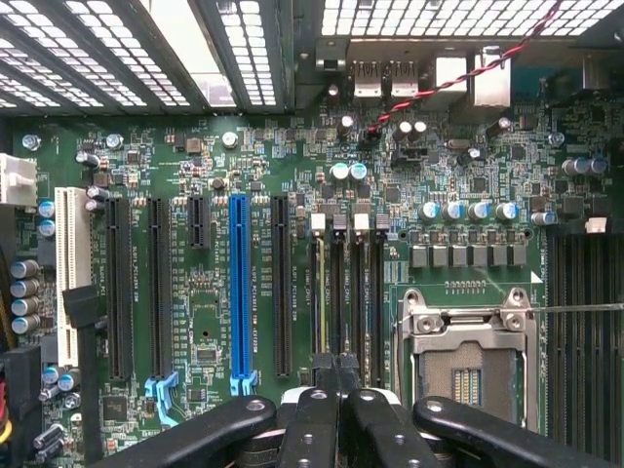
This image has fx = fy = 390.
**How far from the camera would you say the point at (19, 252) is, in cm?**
Looks like 19.3 centimetres.

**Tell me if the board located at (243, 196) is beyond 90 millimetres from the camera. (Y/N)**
Y

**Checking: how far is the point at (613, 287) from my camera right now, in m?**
It's about 0.202 metres away.

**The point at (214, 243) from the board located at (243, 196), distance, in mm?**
approx 30 millimetres

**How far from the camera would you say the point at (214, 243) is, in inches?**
Depth: 7.7 inches.

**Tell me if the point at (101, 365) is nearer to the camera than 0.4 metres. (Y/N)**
Y

